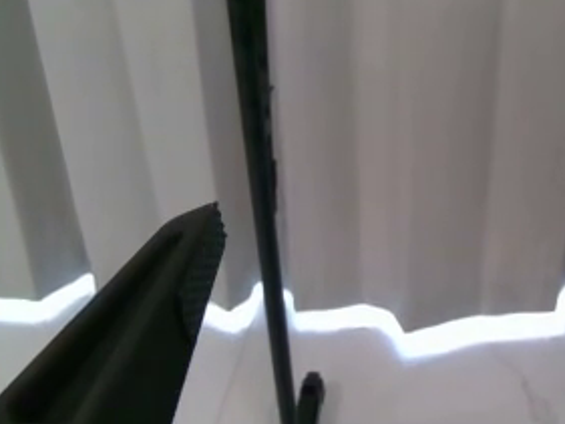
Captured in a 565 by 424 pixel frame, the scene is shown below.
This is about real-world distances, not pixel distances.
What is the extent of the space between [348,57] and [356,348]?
51.1 cm

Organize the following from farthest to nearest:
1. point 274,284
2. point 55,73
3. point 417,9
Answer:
1. point 55,73
2. point 417,9
3. point 274,284

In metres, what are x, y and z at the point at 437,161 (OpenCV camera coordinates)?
(0.265, -0.086, 1.092)

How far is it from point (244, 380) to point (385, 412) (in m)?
0.25

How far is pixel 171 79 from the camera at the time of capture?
3.663 ft

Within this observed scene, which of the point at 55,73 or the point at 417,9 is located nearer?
the point at 417,9

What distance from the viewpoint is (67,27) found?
44.87 inches

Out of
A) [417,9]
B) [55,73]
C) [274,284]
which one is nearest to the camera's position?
[274,284]

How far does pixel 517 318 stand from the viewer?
1.21 metres

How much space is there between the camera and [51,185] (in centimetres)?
134.6

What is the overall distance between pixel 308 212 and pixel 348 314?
22.6 cm

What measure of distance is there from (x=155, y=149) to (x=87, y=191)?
0.16m

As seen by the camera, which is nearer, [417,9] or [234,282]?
[417,9]

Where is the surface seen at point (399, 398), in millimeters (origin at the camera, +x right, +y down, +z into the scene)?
(195, 313, 1066)

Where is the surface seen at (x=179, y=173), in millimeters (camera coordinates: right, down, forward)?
(-168, -64, 1195)

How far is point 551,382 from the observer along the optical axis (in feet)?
3.47

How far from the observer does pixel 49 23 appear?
1143 millimetres

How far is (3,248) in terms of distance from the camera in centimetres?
136.9

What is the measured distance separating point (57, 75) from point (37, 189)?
261 millimetres

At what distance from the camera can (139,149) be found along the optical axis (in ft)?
3.97

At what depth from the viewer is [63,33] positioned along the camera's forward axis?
3.762ft

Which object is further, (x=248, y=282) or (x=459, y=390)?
(x=248, y=282)

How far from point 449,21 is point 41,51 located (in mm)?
664
